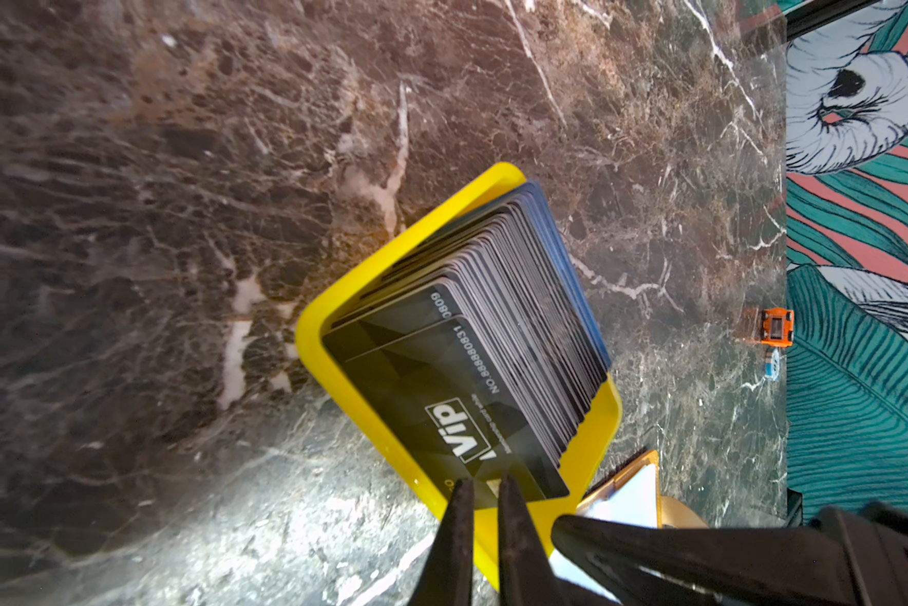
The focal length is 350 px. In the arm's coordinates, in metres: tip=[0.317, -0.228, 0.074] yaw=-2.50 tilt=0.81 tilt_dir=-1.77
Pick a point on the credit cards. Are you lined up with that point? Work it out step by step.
Credit cards: at (512, 320)
Spot straight below the gripper: (435, 467)
Error right in the picture: about 0.023 m
Error up in the picture: about 0.044 m
Picture right, in the arm's axes = (cos(yaw), sin(yaw)) = (cos(-2.50), sin(-2.50)) = (-0.801, -0.598)
Picture up, in the arm's axes = (-sin(yaw), cos(yaw)) = (0.598, -0.801)
Move = error right * picture right + error up * picture up = 0.023 * (-0.801, -0.598) + 0.044 * (0.598, -0.801) = (0.008, -0.049) m
New position = tip + move = (0.317, -0.228) + (0.008, -0.049) = (0.325, -0.277) m
Length of the move = sqrt(0.008^2 + (-0.049)^2) = 0.050 m
Lined up (within 0.02 m)? 0.050 >= 0.02, so no
